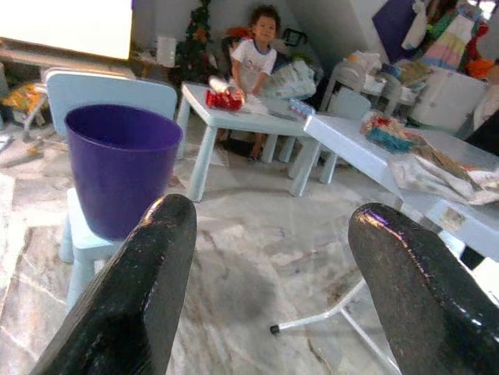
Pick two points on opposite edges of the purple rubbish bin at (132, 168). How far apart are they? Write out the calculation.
Real span ~ 23.9 cm
Opposite edges: (74, 176), (173, 164)
Span in pixels = sqrt((173 - 74)**2 + (176 - 164)**2) = 100 px
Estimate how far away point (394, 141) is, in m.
0.67
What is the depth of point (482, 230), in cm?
47.7
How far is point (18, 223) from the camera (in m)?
1.19
